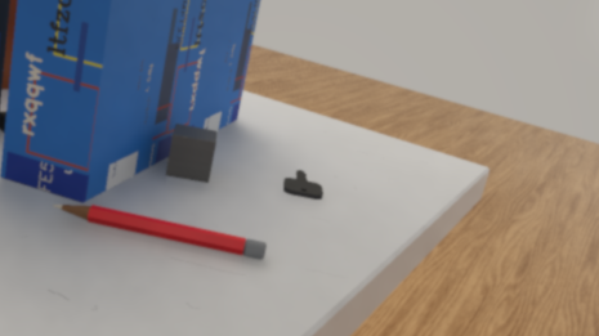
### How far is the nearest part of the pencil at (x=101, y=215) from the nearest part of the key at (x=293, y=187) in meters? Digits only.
0.10

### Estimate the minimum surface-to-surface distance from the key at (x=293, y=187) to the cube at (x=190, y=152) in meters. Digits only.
0.05

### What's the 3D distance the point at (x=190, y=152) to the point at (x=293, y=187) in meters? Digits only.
0.07

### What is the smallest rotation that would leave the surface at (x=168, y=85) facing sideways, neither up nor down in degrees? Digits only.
0

